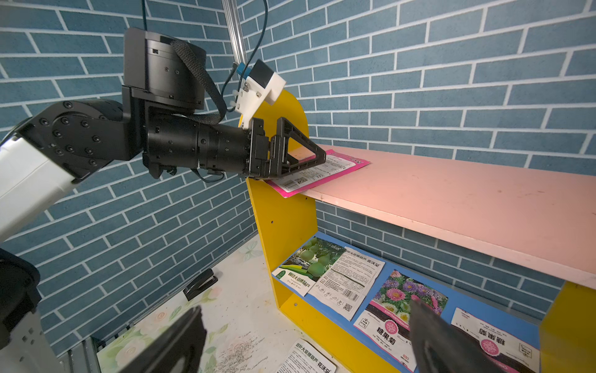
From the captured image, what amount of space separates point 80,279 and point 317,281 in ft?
2.13

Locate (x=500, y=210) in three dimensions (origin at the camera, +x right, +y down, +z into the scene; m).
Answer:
(0.225, 0.018, 0.236)

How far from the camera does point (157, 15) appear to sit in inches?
22.97

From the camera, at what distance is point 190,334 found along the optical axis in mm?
88

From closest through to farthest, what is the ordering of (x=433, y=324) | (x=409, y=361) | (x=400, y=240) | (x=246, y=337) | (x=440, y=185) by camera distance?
(x=433, y=324), (x=440, y=185), (x=409, y=361), (x=246, y=337), (x=400, y=240)

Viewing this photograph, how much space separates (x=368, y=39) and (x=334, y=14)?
4.55 inches

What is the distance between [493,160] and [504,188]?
25.4 centimetres

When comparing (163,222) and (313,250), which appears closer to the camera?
(313,250)

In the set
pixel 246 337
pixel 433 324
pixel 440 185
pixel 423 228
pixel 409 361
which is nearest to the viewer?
pixel 433 324

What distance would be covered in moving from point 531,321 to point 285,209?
2.145 ft

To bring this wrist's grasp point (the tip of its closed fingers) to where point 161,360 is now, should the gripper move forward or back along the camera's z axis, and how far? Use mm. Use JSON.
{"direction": "back", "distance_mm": 22}

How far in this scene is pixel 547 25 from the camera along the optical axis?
1.147ft

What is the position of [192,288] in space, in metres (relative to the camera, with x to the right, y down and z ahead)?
(-0.354, 0.291, 0.682)

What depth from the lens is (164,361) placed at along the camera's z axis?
0.07m

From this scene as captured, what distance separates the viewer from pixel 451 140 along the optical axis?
495 mm

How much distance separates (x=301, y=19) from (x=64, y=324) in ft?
3.36

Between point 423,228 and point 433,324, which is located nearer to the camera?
point 433,324

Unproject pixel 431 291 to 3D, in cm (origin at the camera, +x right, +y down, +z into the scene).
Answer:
(27.8, 19.5, 44.7)

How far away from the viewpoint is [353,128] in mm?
635

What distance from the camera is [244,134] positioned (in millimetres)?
262

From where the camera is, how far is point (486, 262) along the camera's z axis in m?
0.54

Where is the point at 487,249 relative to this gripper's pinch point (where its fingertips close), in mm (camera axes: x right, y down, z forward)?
(174, -1, 101)

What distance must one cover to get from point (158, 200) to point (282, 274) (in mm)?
472

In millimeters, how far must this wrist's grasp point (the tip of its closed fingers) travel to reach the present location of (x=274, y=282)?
505

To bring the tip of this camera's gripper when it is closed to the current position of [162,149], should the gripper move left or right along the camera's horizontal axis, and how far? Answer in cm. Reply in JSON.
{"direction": "left", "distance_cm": 15.1}

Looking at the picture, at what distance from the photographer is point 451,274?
2.039 feet
